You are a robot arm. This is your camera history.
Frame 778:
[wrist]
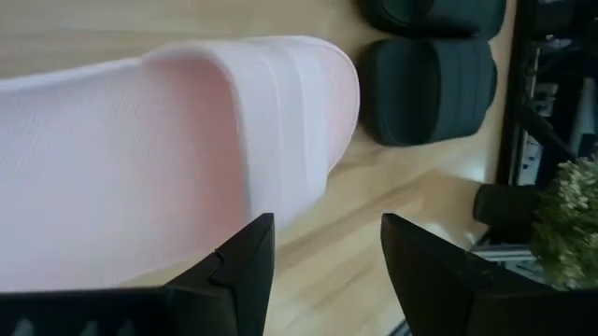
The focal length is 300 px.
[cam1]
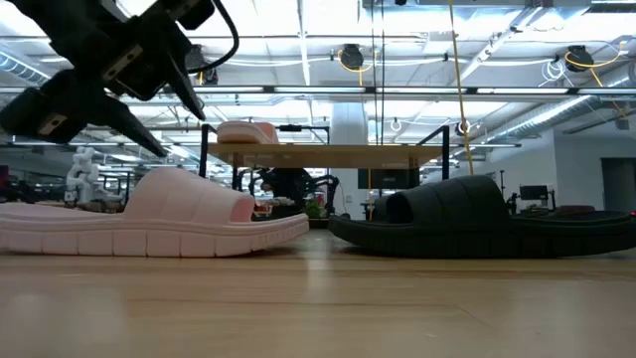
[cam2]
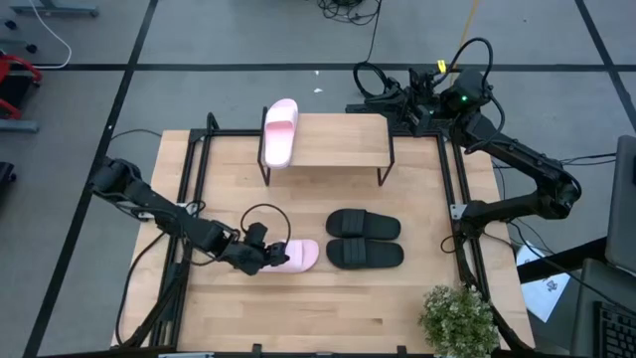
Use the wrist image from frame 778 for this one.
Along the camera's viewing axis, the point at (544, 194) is 0.394 meters out.
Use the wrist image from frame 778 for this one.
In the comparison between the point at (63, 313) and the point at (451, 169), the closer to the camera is the point at (63, 313).
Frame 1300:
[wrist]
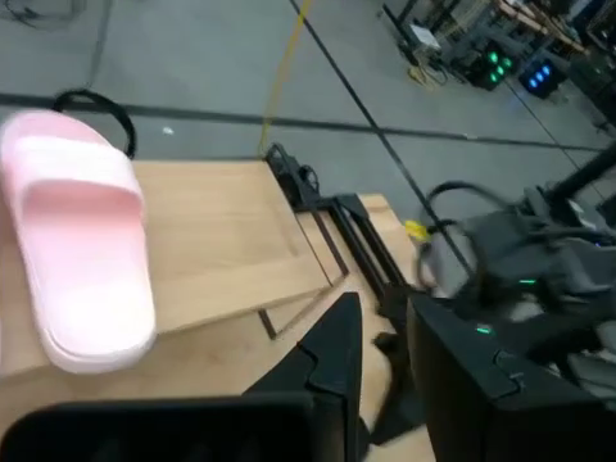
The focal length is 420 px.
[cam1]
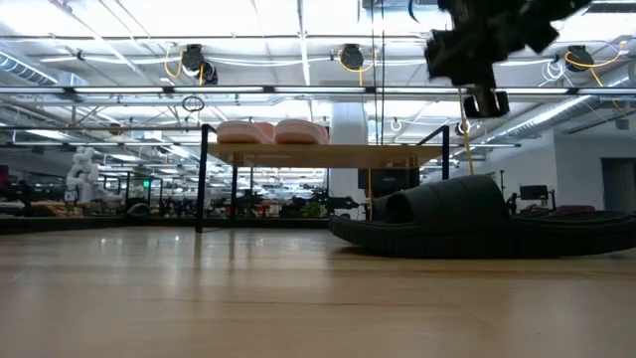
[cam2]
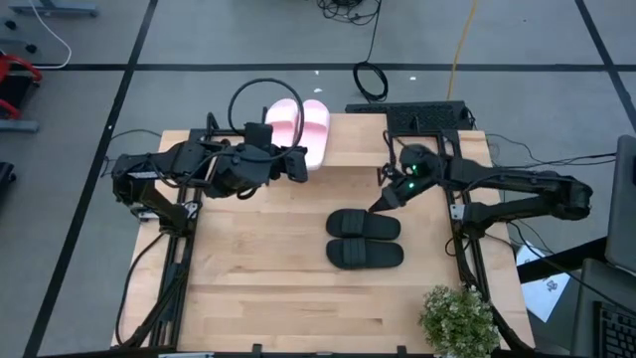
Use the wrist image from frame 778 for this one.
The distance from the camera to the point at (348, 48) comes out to 0.227 meters.
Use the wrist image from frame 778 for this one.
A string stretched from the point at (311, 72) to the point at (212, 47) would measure 0.050 meters.
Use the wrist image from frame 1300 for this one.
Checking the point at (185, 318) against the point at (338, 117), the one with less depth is the point at (185, 318).
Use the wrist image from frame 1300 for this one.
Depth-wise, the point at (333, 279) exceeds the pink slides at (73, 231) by 0.167 meters.
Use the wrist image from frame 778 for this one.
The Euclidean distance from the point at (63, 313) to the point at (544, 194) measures 0.500 meters.
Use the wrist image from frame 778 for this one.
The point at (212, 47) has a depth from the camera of 0.108 meters.
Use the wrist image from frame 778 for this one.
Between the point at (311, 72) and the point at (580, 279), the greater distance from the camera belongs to the point at (580, 279).
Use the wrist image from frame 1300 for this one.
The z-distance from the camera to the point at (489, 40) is 4.185 meters.
